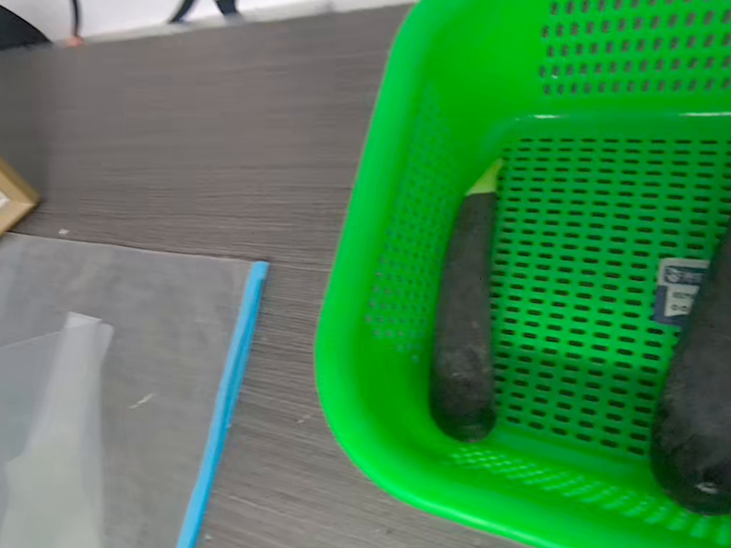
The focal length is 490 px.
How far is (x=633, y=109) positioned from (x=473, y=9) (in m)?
0.117

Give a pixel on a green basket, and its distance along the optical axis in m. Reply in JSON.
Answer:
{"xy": [400, 202], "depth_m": 0.259}

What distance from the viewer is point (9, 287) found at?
45.0 cm

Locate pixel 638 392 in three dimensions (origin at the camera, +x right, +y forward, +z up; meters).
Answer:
(0.141, 0.270, -0.059)

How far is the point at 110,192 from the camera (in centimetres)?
45.1

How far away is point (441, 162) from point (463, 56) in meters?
0.053

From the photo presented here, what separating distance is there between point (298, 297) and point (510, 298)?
0.468 feet

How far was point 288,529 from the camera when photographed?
29.7cm

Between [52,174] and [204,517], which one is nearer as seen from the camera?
[204,517]

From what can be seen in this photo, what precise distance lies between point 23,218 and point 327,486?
1.359 feet

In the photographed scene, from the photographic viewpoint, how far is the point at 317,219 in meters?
0.371

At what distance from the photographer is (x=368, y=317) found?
9.31 inches

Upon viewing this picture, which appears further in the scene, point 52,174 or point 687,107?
point 52,174

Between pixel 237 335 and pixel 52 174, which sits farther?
pixel 52 174

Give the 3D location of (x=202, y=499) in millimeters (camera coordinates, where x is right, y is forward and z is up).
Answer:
(-114, 317, -146)

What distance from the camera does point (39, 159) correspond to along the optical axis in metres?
0.499

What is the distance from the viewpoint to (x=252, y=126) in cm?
42.4

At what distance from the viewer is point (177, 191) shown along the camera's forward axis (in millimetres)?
425
